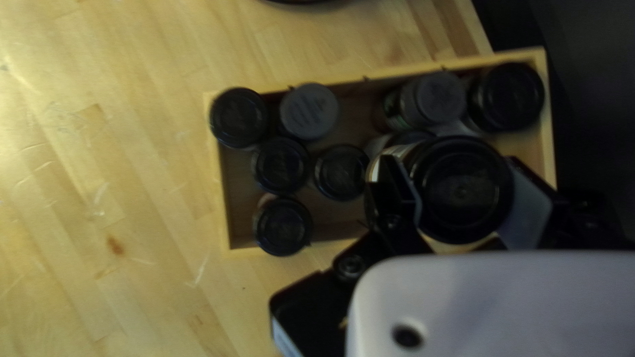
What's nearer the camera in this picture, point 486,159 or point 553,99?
point 486,159
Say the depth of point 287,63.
36.7 centimetres
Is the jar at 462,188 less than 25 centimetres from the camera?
yes
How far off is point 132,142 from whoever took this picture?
34.8 centimetres
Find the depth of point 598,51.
45.0 centimetres
